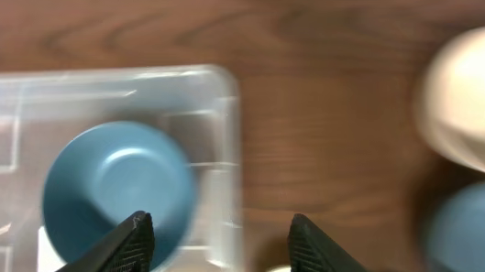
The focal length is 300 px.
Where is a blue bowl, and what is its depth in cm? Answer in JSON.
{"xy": [121, 174], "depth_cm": 35.8}
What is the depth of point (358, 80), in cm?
39.1
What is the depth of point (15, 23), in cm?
43.1
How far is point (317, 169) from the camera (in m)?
0.379
